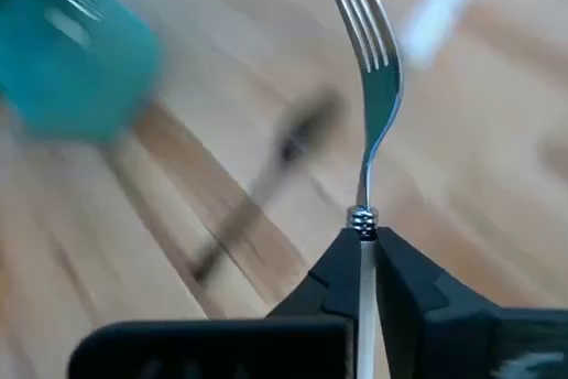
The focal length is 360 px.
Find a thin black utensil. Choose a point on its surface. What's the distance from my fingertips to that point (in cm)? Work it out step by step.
Where the fingertips would meet: at (367, 243), depth ~ 10.9 cm
Thin black utensil: at (312, 120), depth ~ 25.2 cm
Ahead = object depth - fingertip depth = 25.2 - 10.9 = 14.3 cm
Right of the fingertips ~ -2.5 cm
Down from the fingertips ~ -6.2 cm
Distance = sqrt(ahead**2 + right**2 + down**2) = sqrt(14.3**2 + (-2.5)**2 + (-6.2)**2) = 15.8 cm
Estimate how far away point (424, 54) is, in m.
0.227
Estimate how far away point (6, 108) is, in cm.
42.0
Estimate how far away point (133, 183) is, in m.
0.315
